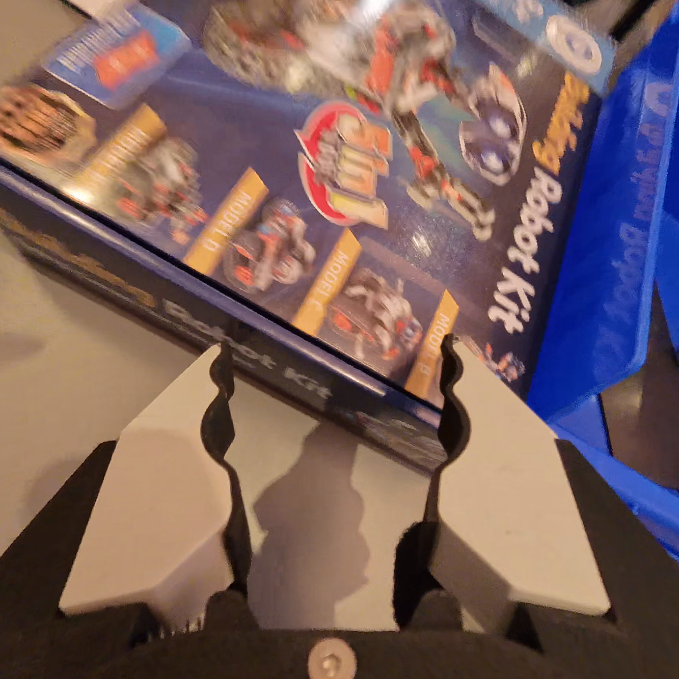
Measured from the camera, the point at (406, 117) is 0.21 meters away.
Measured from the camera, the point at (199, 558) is 0.06 meters away.
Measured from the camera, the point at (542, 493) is 0.07 meters away.
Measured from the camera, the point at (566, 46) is 0.29 meters away.
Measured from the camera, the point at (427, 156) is 0.20 meters away.
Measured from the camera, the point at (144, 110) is 0.16 meters away.
